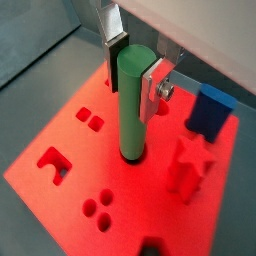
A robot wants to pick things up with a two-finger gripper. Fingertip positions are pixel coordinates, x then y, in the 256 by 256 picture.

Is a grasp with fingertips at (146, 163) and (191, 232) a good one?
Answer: No

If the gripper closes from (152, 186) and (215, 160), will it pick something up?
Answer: Yes

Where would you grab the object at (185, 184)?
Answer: [[162, 152], [212, 193]]

